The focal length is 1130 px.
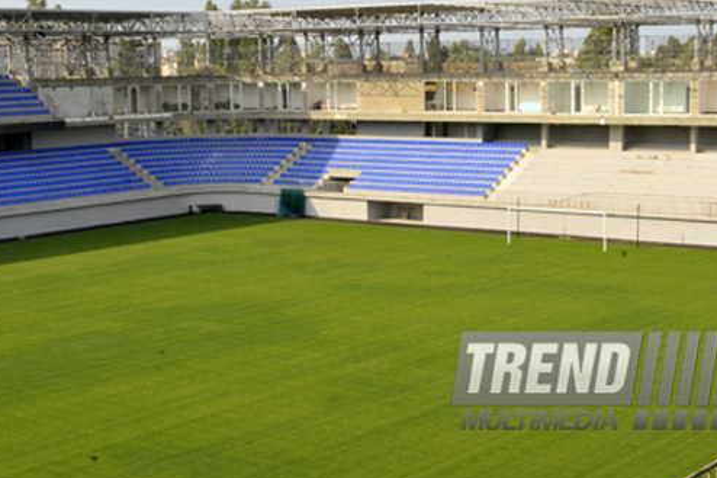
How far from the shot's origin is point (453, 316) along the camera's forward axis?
26697 millimetres

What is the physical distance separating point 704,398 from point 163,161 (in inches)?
1374

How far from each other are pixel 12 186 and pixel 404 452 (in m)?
30.2

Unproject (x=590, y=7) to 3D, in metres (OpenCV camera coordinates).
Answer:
(8.75, -8.72, 42.48)

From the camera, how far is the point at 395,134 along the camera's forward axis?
51167 millimetres

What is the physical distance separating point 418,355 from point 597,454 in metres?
6.82

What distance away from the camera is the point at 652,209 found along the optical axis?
3859 cm

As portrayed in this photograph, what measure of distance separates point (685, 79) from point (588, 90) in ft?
13.8

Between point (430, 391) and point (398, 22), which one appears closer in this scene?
point (430, 391)

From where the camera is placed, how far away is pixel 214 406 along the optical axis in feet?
65.0

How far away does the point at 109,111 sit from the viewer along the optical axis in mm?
50798

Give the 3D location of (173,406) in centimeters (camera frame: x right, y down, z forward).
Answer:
(-322, 290, 1990)

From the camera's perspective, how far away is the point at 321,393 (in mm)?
20465

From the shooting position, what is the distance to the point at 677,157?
1666 inches

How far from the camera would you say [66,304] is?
2929cm

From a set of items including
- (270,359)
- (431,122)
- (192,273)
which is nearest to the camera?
(270,359)

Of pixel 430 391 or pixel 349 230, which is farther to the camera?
pixel 349 230

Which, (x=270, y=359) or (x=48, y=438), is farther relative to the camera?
(x=270, y=359)

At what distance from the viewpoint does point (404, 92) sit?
49881mm

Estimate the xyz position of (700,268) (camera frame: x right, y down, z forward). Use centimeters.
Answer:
(989, 84, 3252)

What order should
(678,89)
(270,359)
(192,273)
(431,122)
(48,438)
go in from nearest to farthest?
(48,438) < (270,359) < (192,273) < (678,89) < (431,122)

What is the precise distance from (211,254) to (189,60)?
2361 cm

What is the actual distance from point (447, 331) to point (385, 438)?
752cm
